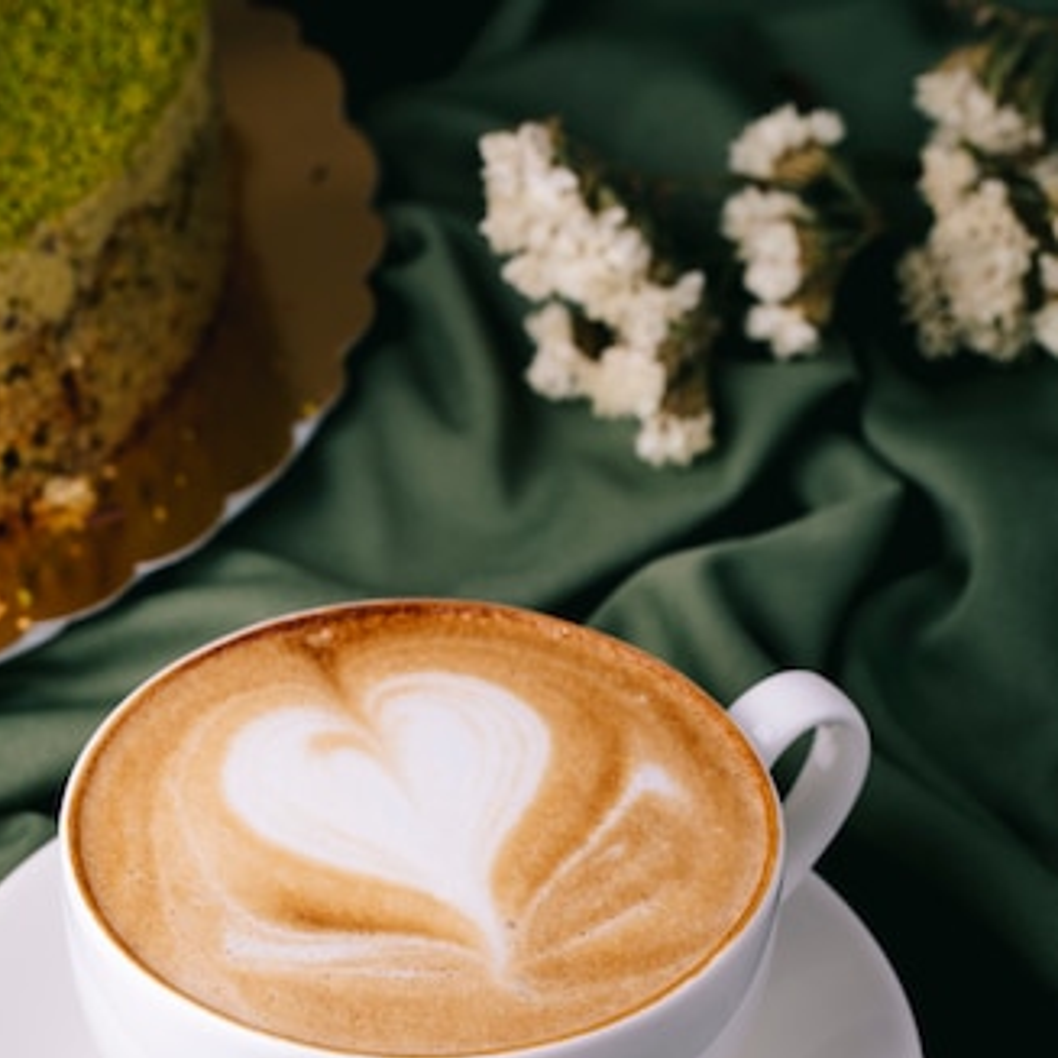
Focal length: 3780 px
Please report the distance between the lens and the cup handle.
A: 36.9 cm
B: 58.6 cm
B
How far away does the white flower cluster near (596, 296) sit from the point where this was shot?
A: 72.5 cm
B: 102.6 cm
A
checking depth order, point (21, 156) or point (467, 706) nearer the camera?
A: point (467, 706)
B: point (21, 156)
A
